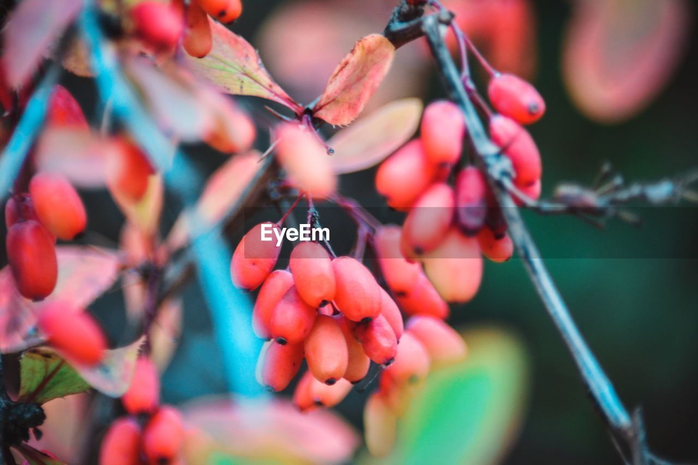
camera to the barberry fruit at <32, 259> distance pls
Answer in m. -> 0.097
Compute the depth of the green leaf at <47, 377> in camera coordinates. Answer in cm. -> 10.4
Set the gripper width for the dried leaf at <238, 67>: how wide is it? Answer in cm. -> 0.7
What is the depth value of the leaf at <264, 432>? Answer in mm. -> 106
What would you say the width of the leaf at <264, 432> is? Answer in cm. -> 0.8
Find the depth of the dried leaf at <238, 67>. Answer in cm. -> 10.4
